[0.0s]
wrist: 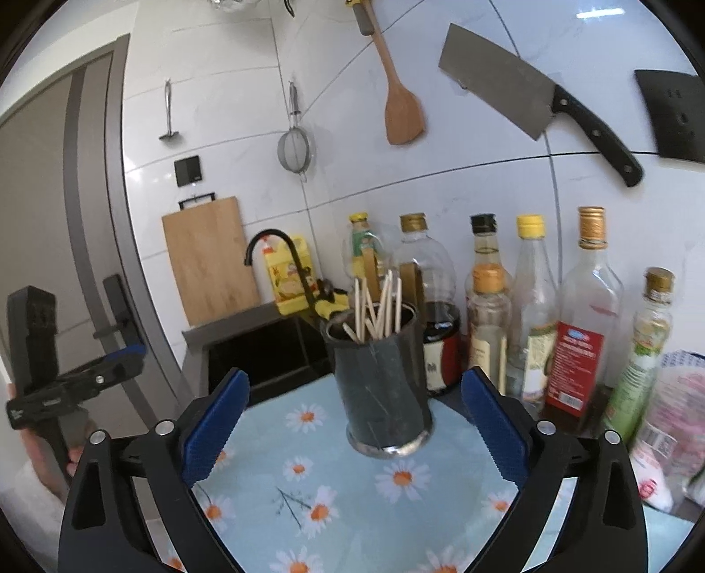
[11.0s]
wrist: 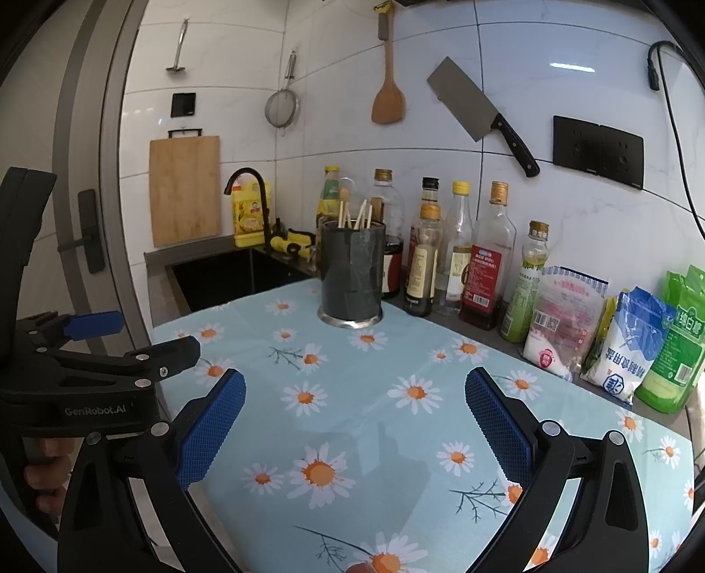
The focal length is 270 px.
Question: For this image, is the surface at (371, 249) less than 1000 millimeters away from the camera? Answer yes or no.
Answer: Yes

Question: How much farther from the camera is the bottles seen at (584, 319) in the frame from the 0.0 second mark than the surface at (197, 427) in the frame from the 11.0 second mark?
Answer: 139 millimeters

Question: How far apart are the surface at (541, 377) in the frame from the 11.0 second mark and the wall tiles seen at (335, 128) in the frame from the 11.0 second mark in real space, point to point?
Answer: 761 millimeters

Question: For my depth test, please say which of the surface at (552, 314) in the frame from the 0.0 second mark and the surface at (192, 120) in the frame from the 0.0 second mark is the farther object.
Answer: The surface at (192, 120) in the frame from the 0.0 second mark

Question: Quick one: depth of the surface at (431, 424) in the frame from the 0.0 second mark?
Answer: 312 millimeters

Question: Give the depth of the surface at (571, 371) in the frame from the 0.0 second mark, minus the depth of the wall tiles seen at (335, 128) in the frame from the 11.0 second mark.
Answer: -472 millimeters

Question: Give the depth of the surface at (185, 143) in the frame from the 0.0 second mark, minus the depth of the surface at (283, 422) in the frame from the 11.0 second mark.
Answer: 419 millimeters

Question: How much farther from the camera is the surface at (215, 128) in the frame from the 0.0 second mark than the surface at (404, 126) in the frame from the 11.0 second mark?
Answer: 189 millimeters

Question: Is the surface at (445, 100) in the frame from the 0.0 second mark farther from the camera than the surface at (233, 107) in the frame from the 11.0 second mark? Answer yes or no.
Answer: No

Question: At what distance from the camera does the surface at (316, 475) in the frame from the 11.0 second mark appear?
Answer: 203 millimeters

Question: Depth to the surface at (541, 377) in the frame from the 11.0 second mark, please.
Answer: 318 millimeters

